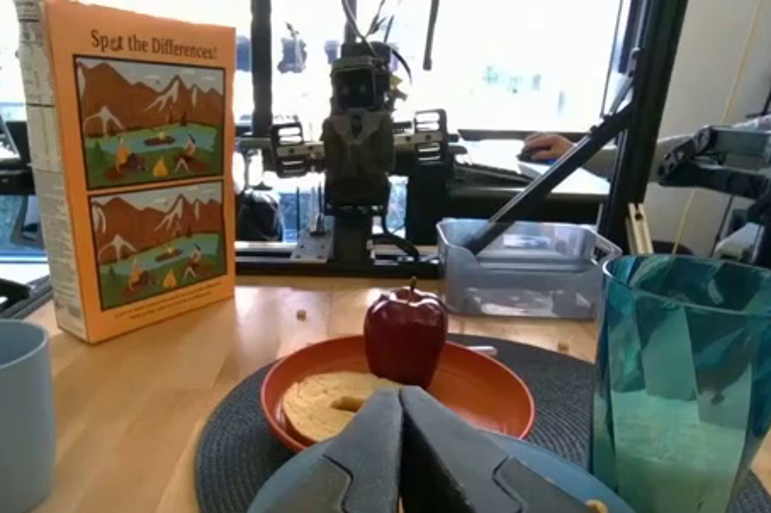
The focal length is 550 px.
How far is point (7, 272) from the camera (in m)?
3.306
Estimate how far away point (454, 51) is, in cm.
335.4
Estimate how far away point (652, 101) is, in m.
0.675
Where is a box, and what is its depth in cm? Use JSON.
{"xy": [128, 73], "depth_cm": 49.8}
